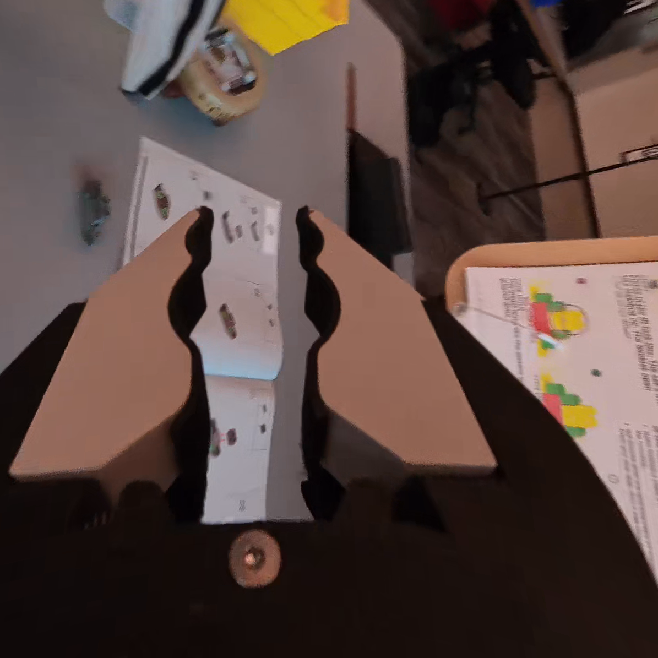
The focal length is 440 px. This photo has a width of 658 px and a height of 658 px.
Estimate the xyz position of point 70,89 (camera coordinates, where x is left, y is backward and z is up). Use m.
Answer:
(0.200, -0.291, 0.186)

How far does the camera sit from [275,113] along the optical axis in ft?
1.578

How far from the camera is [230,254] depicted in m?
0.415

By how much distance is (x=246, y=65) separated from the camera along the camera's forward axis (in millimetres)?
383

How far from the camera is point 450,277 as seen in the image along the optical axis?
0.507 m

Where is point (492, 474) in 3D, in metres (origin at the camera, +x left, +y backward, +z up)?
(-0.022, -0.072, -0.019)

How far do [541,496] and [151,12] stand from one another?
9.27 inches

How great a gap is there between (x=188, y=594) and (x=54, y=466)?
0.028 metres

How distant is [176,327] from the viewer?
86 mm

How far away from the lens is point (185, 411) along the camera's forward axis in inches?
2.84

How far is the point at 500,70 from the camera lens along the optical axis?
102.06 inches

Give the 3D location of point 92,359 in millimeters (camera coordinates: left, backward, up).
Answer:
(43, -77, -5)

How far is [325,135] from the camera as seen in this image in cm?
56.0

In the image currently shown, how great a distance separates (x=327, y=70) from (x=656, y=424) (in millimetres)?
533

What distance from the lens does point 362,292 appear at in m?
0.099
